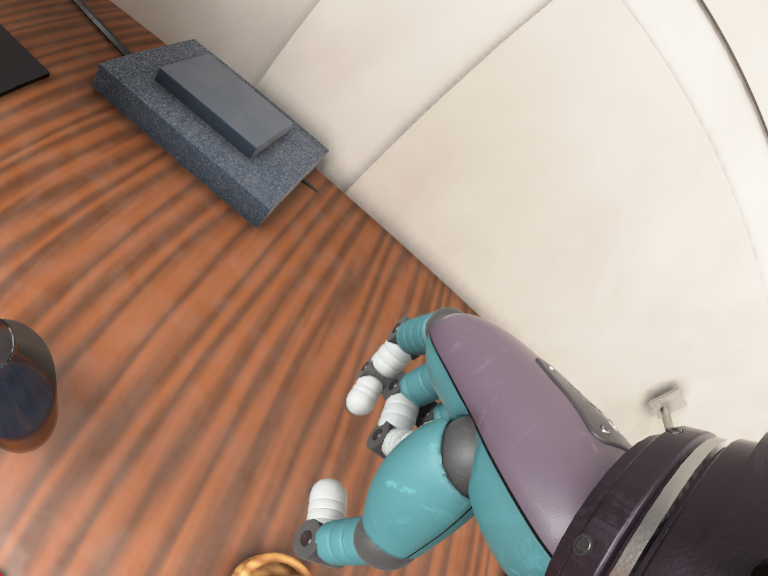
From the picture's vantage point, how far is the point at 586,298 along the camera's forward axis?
0.809 metres

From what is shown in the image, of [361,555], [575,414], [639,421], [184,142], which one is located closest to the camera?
[575,414]

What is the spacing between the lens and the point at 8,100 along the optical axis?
0.337 meters

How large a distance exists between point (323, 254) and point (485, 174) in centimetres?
32.9

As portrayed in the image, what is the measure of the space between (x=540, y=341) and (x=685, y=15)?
30.76 inches

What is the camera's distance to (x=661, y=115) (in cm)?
53.6

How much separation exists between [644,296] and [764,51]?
59.5cm

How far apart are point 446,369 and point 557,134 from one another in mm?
648

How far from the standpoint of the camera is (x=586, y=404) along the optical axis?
0.293 ft

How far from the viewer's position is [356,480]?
46.1 cm

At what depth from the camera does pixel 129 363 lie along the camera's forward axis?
34.7cm

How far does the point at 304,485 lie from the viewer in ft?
1.351

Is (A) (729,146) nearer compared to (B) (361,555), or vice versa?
(B) (361,555)

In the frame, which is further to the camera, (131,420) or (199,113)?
(199,113)

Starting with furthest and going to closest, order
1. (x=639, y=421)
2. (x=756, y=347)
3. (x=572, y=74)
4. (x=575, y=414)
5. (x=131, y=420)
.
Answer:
(x=639, y=421) > (x=756, y=347) > (x=572, y=74) > (x=131, y=420) > (x=575, y=414)

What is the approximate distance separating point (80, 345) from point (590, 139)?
796 mm

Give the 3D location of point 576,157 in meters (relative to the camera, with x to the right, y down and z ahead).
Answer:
(0.346, -0.235, 0.632)

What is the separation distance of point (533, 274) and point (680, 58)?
534 mm

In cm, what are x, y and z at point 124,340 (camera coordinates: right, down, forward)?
(-27.3, 5.5, 35.4)

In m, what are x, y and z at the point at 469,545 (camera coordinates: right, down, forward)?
(0.132, 0.398, 0.516)

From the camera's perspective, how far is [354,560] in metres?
0.110

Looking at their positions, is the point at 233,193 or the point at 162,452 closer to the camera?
the point at 162,452

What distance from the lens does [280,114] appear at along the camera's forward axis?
2.110 ft
